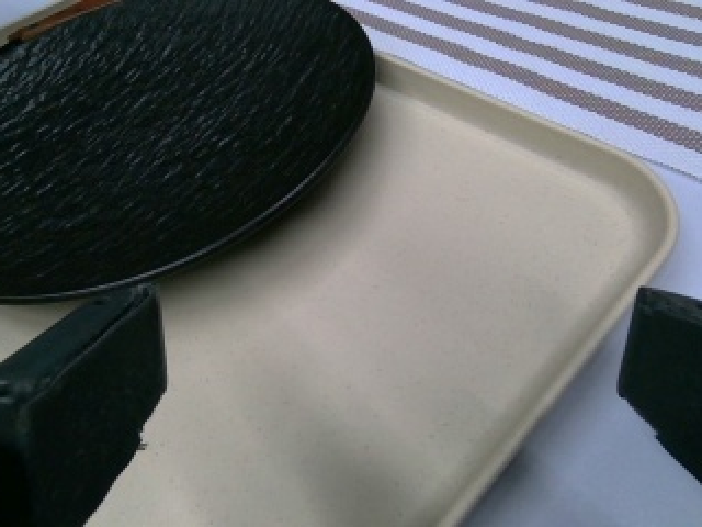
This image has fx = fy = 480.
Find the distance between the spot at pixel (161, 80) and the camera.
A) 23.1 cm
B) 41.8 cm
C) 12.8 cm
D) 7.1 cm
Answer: A
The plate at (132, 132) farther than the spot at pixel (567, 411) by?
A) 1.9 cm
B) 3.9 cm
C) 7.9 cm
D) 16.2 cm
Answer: C
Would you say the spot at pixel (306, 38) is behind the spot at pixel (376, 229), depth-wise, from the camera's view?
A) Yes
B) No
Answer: A
